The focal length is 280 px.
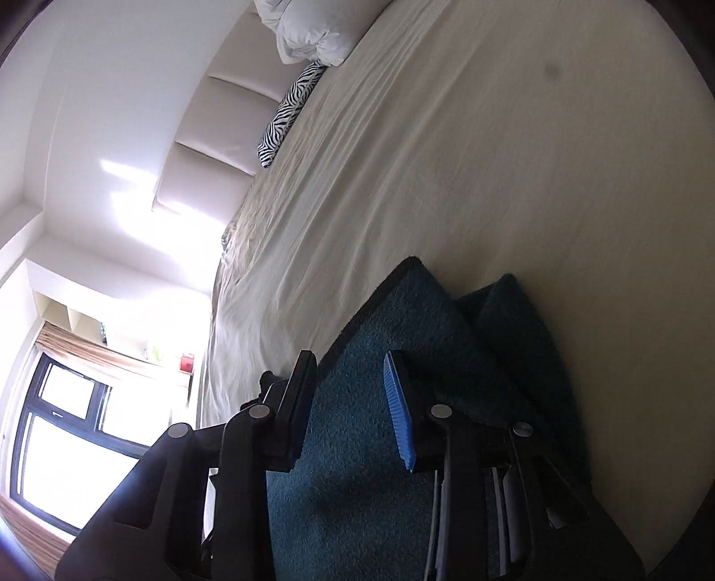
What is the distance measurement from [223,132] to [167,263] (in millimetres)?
1269

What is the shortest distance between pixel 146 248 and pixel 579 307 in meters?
2.517

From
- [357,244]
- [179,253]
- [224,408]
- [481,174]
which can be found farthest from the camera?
[179,253]

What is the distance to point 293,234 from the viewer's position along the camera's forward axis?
37.6 cm

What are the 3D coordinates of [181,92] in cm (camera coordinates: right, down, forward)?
(-102.0, -114.4, 107.8)

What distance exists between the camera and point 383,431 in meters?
0.121

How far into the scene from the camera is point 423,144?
6.53 inches

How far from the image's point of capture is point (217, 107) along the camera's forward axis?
3.803ft

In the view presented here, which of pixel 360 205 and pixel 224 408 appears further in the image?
pixel 224 408

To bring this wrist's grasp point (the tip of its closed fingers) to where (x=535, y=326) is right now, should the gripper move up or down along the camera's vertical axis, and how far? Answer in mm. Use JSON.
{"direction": "up", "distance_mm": 23}

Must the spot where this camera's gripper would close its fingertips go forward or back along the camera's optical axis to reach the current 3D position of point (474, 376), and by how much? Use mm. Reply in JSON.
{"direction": "back", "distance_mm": 38}

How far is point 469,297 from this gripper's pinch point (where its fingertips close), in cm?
6.0

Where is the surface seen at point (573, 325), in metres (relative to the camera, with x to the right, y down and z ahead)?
(0.069, 0.012, 0.067)

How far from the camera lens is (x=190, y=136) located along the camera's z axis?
1241 mm

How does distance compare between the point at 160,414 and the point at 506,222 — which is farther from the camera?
the point at 160,414

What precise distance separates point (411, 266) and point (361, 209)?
0.309 ft

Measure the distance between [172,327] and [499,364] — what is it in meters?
2.512

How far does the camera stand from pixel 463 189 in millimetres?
126

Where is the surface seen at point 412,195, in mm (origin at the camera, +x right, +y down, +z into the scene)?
(35, -57, 161)

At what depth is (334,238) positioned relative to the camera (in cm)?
24.1

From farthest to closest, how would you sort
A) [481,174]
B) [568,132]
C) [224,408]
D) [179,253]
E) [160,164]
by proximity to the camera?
[179,253] > [160,164] > [224,408] > [481,174] > [568,132]

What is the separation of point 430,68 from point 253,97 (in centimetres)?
140.8

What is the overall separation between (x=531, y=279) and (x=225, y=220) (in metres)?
1.869

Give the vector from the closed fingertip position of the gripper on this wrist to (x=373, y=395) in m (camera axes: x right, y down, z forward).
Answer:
(0.008, 0.018, 0.004)

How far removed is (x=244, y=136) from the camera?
129.8cm

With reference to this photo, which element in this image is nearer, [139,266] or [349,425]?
[349,425]

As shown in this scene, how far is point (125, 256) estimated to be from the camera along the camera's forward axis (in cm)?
179.9
